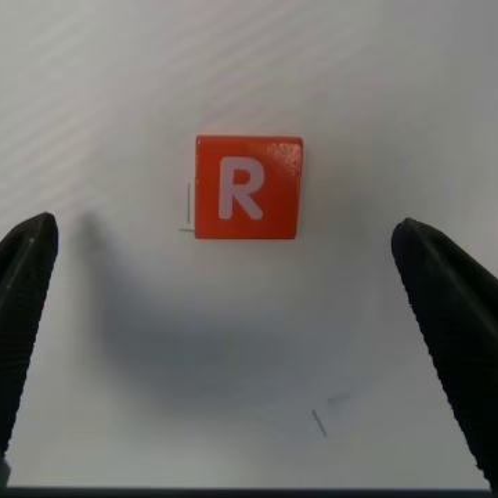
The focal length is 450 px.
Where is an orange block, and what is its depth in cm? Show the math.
Pixel: (248, 166)
Edge pixels: (195, 186), (298, 189)
Span in the image = √((298 − 195)² + (189 − 186)²) = 103 px
Actual span ≈ 3.0 cm
Distance = focal length × actual span / span in the image = 450 × 3.0 / 103 = 13.1 cm
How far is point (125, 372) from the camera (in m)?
0.159
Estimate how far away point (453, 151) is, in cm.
13.9
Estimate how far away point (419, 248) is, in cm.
10.7
